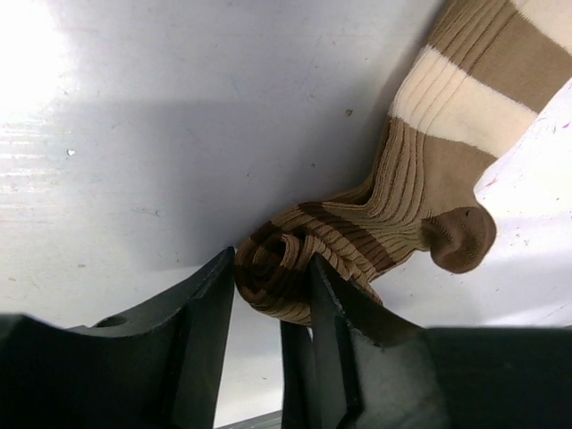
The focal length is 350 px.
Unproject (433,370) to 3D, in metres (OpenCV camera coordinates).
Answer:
(0.014, 0.015, 0.034)

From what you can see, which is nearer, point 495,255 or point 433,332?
point 433,332

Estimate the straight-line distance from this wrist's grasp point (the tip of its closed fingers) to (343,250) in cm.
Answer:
3.4

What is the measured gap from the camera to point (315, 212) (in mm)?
145

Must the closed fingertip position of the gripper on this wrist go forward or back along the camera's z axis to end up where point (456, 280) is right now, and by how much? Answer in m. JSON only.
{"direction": "forward", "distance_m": 0.098}

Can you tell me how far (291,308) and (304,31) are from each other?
0.105 meters

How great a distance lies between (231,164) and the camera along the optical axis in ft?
0.394

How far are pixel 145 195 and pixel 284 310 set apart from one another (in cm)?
7.4

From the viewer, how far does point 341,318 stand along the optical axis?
7.8cm

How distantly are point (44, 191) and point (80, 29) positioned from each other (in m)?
0.050

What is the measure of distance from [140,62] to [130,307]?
106mm

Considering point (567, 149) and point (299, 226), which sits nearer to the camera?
point (299, 226)

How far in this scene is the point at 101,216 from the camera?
117 millimetres

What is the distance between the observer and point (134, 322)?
0.073 metres

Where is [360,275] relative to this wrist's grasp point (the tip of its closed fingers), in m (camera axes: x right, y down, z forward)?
(0.042, 0.010, 0.018)

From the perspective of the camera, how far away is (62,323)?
0.146 metres

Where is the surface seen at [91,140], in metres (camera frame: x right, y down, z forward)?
(-0.055, -0.022, 0.099)

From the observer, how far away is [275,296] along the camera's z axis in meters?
0.145

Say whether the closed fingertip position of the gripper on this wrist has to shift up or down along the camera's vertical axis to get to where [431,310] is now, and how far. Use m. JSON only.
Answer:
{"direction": "down", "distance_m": 0.055}

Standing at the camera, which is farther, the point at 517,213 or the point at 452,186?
the point at 517,213

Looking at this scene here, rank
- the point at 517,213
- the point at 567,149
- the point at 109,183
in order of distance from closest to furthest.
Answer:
1. the point at 109,183
2. the point at 567,149
3. the point at 517,213

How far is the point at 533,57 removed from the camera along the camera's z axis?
0.128 metres

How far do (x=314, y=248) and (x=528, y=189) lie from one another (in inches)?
5.45

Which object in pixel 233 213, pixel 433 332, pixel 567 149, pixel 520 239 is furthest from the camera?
pixel 520 239

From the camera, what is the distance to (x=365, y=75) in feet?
0.373

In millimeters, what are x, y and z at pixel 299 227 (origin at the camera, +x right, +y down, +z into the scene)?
(6, 4, 145)

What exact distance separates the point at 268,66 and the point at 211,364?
91 mm
